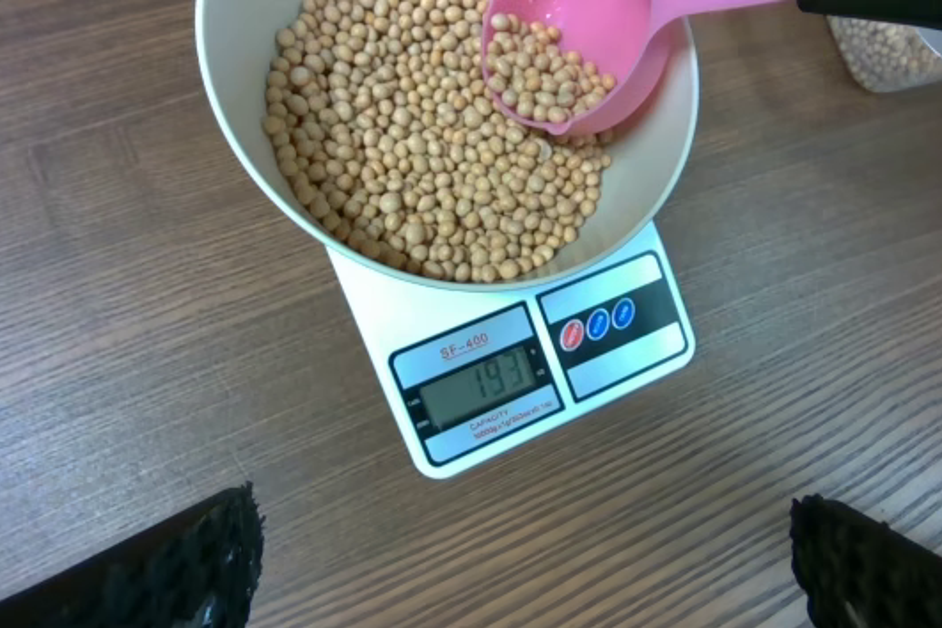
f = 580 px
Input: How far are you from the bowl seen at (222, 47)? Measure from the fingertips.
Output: 6.9 inches
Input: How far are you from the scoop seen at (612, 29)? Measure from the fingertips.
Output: 8.3 inches
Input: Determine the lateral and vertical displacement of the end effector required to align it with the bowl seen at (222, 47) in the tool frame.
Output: 3.9 inches left and 2.8 inches up
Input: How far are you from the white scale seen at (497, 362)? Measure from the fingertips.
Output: 6.8 inches
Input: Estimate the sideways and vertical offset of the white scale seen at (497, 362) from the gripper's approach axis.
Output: 0.8 inches left and 2.5 inches down
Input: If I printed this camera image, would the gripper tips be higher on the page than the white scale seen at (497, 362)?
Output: no
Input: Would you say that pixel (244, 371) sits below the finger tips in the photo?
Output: no
